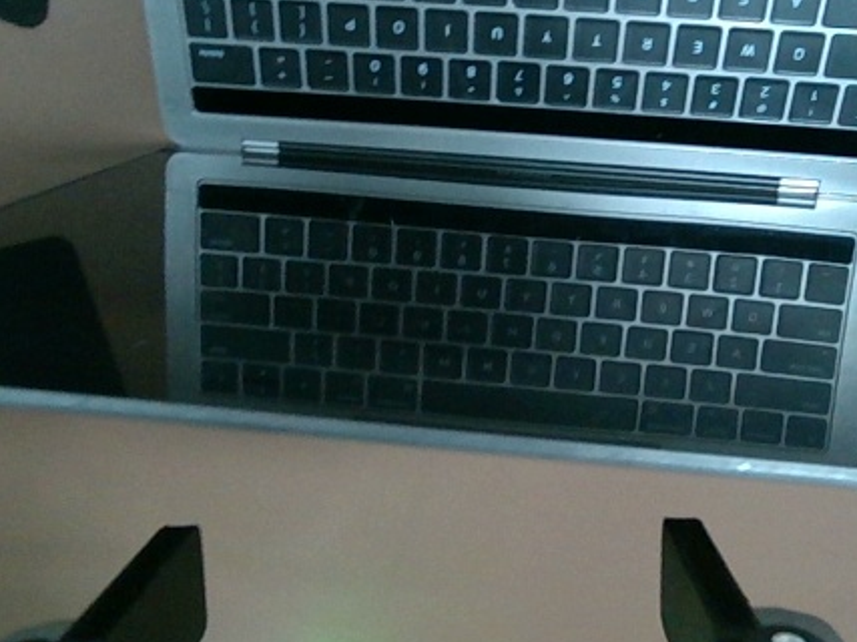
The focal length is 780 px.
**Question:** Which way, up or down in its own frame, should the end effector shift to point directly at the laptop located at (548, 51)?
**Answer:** Up.

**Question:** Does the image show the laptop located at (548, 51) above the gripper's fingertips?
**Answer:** Yes.

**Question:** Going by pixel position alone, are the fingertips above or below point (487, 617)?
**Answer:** Above.

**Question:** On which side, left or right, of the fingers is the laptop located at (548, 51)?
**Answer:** Right.

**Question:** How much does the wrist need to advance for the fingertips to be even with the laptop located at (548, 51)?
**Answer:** Approximately 5.7 in.

